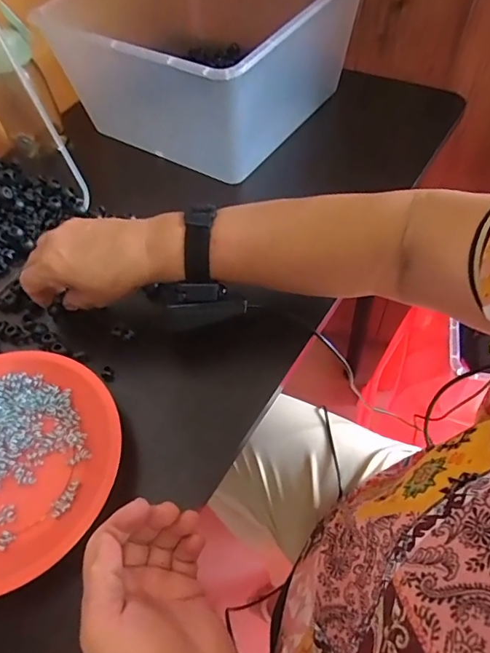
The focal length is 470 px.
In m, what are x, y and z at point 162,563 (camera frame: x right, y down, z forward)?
(-0.056, 0.160, 0.308)

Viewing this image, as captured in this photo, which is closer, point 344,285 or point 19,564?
point 19,564

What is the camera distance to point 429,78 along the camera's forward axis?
0.740m

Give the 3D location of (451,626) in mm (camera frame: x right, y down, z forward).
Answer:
(89, 130, 198)

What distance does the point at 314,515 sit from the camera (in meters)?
0.522

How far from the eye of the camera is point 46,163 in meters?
0.634

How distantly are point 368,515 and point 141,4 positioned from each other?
68.3 centimetres

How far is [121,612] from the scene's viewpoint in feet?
0.789

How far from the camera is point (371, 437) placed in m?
0.564

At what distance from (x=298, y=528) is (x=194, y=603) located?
26.3cm

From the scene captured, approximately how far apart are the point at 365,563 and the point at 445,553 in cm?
8.4

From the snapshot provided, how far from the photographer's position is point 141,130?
59.5 cm

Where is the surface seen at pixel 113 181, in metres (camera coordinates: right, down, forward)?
(-0.190, -0.208, 0.695)

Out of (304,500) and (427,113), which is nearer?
(304,500)

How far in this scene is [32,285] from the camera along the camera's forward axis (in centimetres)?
41.1

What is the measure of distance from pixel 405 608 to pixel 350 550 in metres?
0.095

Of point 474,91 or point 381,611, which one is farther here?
point 474,91

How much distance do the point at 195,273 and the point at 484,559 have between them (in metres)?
0.282

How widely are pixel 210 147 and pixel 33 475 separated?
393 millimetres

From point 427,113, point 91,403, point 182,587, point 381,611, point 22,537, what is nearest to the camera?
point 381,611

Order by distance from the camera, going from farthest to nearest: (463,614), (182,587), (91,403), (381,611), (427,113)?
1. (427,113)
2. (91,403)
3. (182,587)
4. (381,611)
5. (463,614)

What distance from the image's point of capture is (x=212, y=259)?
39.0 cm

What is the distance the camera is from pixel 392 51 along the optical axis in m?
0.712
